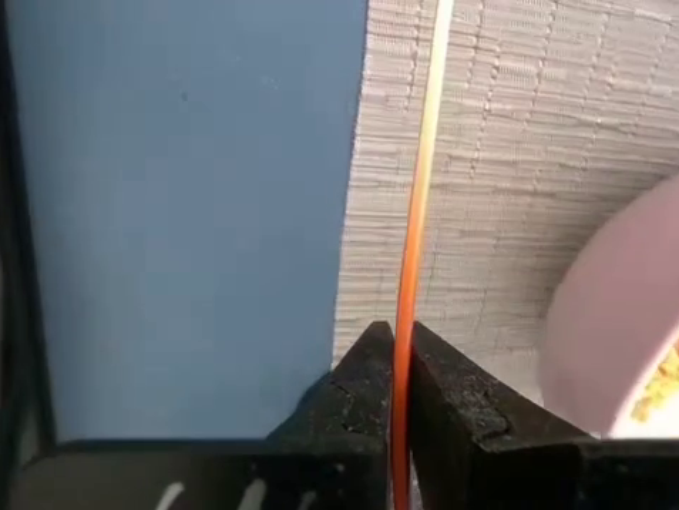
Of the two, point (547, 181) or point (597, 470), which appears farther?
point (547, 181)

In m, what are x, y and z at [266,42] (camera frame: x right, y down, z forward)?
(-0.023, -0.068, 0.148)

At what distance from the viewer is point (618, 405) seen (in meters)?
0.140

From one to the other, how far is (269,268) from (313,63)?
0.080 metres

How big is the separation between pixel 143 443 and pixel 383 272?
16.9cm

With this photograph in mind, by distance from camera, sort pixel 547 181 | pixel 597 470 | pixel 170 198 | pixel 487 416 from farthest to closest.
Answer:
pixel 547 181 > pixel 170 198 > pixel 487 416 > pixel 597 470

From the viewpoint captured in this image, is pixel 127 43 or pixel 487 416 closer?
pixel 487 416

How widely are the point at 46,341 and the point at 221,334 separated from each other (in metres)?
0.065

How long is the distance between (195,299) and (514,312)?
0.150 m

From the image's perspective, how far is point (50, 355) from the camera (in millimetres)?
181

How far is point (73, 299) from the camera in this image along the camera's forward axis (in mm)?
172

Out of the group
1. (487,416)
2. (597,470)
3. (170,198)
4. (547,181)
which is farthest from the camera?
(547,181)

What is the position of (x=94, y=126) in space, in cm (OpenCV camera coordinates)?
(-7.7, -4.1, 14.8)

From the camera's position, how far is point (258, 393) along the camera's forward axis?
213 millimetres

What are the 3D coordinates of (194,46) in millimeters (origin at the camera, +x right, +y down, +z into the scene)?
(-45, -64, 144)

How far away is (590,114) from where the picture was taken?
0.186m

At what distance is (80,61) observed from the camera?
0.457ft

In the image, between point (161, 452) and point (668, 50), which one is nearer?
point (161, 452)

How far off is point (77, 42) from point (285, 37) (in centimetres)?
6.1

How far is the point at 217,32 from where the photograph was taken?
143 mm

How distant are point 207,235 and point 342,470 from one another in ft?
0.488

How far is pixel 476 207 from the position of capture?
195 mm

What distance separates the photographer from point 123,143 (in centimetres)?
15.2
